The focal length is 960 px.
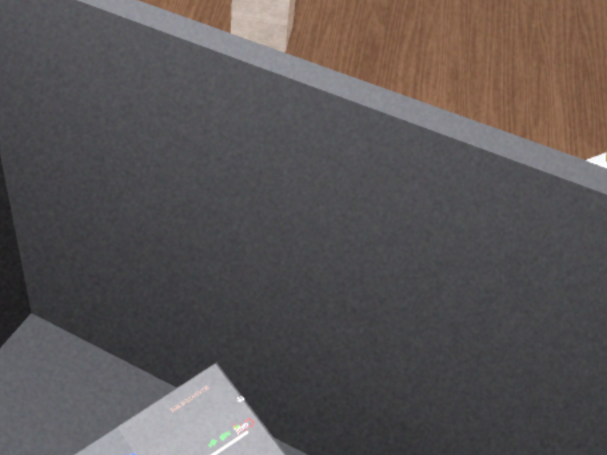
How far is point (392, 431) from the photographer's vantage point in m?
0.41

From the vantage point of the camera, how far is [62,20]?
339 mm

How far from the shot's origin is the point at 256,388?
0.44 metres

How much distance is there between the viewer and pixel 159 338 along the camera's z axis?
1.493ft

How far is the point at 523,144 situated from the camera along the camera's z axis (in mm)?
296

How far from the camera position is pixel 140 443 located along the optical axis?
0.34m

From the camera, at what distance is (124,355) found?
483 mm

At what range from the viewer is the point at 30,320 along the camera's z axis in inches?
19.58

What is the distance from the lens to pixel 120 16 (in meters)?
0.32
